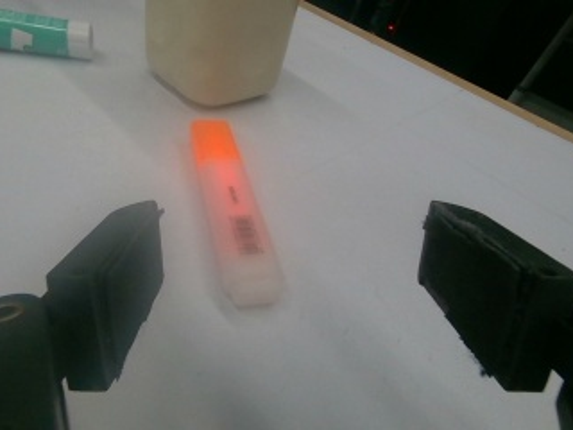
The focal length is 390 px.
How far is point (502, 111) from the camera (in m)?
0.386
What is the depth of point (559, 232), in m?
0.253
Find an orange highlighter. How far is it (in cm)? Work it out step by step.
Location: (235, 210)
Endpoints: (208, 219), (257, 205)
Span in pixels = √((257 − 208)² + (219 − 205)²) = 51 px
Actual span ≈ 2.3 cm
Depth = focal length × actual span / span in pixels = 390 × 2.3 / 51 = 17.6 cm
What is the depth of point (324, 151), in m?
0.263
